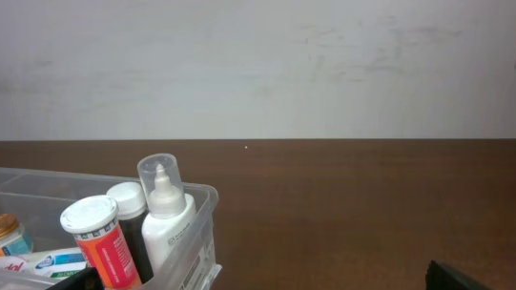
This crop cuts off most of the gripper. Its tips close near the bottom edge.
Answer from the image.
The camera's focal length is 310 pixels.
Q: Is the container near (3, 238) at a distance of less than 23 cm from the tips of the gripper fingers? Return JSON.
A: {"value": false}
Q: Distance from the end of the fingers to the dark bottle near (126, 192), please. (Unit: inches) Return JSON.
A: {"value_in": 7.7}
